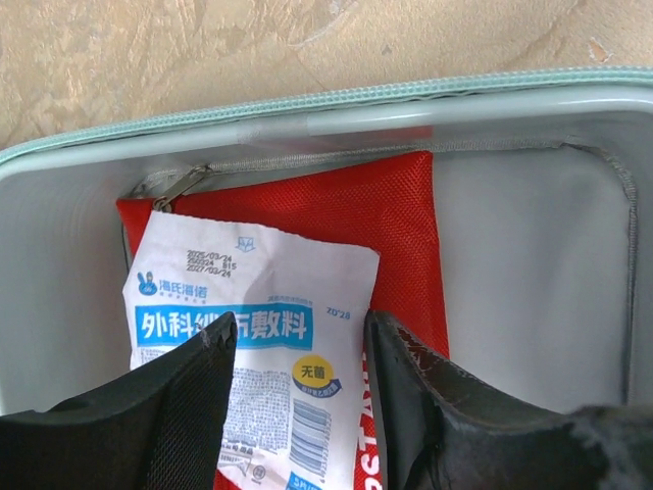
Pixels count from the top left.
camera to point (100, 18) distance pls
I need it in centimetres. 20.5
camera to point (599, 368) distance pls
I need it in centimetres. 15.3
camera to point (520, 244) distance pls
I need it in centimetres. 15.5
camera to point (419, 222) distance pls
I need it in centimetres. 15.1
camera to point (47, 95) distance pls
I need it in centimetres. 22.2
